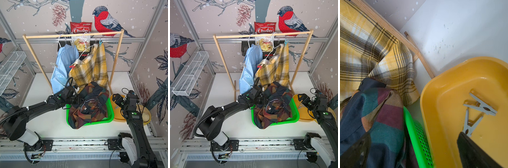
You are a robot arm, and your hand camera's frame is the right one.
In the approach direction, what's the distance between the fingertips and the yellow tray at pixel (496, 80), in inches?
4.3 in
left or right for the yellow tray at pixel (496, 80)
right
